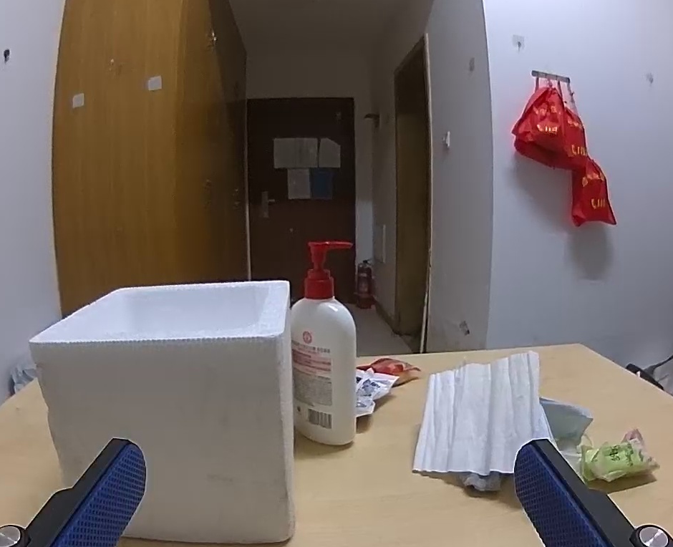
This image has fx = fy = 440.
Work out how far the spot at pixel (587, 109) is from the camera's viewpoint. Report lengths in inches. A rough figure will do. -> That's 66 inches.
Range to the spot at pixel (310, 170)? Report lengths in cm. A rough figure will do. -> It's about 422 centimeters away.
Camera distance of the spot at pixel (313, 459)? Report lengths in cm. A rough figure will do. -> The camera is 39 centimeters from the spot at pixel (313, 459).
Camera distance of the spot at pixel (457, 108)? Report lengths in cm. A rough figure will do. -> It's roughly 200 centimeters from the lens.
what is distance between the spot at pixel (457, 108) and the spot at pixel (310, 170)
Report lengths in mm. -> About 2381 millimeters apart.
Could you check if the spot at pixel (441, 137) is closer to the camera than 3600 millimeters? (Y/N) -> Y
